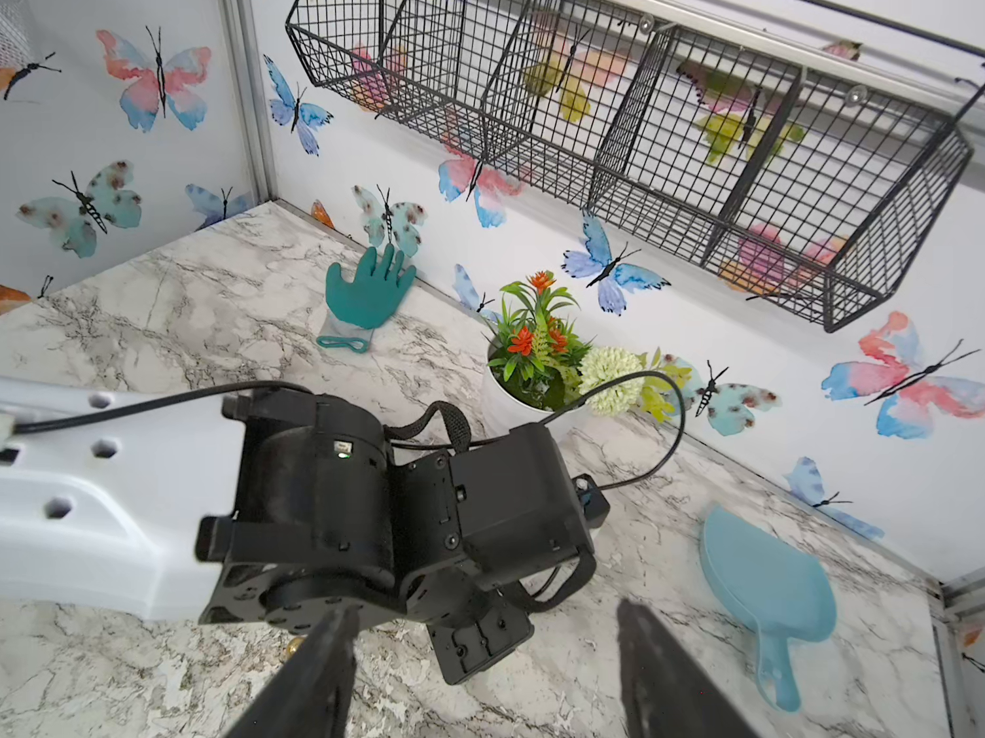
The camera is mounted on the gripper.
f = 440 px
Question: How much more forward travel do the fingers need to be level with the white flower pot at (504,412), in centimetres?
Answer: 34.1 cm.

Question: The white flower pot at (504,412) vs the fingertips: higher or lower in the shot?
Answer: Higher.

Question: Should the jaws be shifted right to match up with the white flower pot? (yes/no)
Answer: Yes.

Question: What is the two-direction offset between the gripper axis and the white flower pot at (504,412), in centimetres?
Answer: Right: 2.8 cm; down: 14.5 cm.

